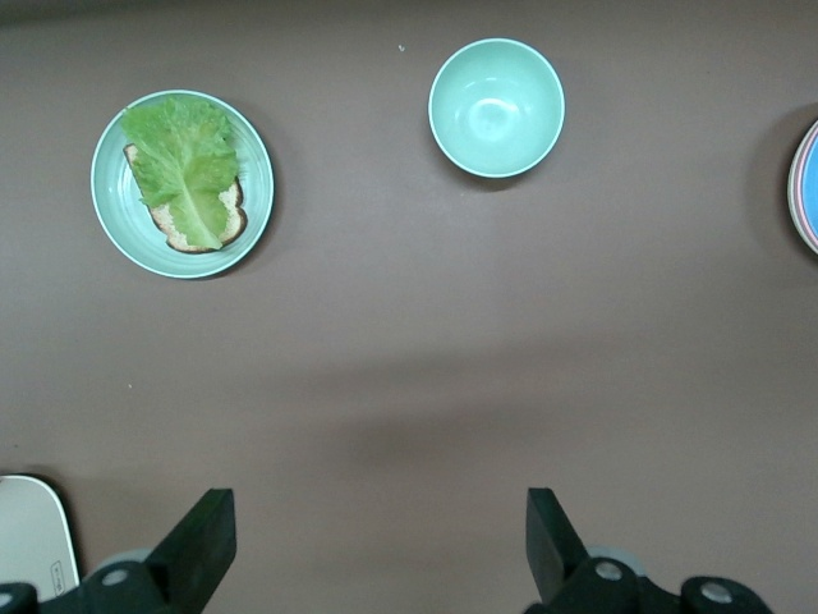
[INFO] the pale green bowl at x=495, y=99 width across: 14 cm
